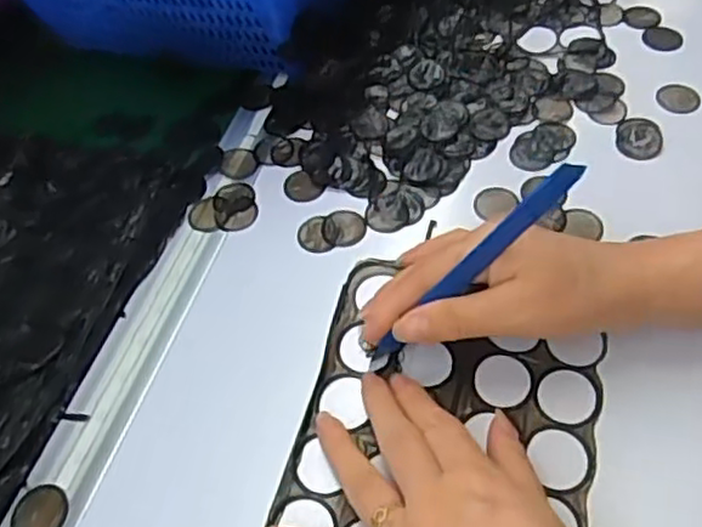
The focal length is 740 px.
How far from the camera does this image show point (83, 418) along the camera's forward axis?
411 mm

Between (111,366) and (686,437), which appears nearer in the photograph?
(686,437)

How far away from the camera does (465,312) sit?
36.5 centimetres

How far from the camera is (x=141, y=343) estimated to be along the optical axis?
433 millimetres

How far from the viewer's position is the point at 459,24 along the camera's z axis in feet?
1.83

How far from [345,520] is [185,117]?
0.32 meters

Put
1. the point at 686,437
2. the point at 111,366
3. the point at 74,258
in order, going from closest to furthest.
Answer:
1. the point at 686,437
2. the point at 111,366
3. the point at 74,258

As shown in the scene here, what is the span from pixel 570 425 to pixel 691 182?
204 mm

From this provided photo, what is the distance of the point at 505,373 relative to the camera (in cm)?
40.0

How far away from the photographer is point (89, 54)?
59.5 cm

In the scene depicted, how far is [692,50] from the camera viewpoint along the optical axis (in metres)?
0.52

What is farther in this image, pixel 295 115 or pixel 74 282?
pixel 295 115

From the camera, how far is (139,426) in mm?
399

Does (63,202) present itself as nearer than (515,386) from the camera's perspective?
No

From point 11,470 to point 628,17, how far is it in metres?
0.51

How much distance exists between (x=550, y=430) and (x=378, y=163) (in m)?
0.20

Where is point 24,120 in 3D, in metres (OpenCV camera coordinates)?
(-0.249, -0.109, 0.558)

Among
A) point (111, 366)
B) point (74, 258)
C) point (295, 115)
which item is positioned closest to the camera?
point (111, 366)

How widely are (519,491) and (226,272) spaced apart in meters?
0.22

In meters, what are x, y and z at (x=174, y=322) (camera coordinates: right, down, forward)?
(-0.103, 0.033, 0.438)

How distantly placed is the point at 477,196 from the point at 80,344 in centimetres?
25.6

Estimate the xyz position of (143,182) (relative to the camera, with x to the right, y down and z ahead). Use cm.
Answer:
(-14.0, -5.5, 50.1)

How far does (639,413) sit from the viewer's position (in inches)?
15.00
